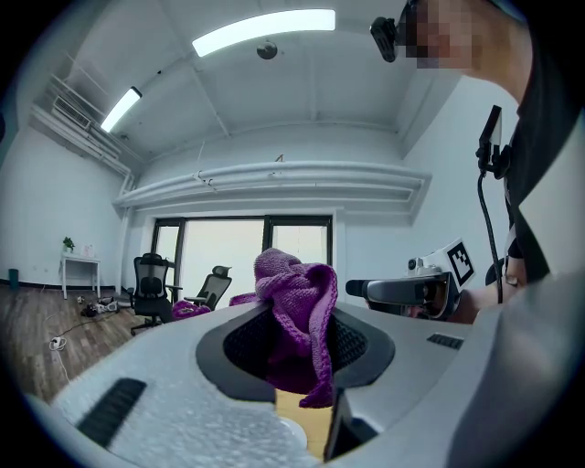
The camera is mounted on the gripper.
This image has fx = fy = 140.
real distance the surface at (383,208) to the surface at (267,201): 4.8 feet
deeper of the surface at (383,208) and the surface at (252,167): The surface at (383,208)
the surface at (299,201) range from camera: 5.4 feet
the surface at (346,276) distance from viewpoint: 4.8 feet
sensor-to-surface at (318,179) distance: 4.5 feet
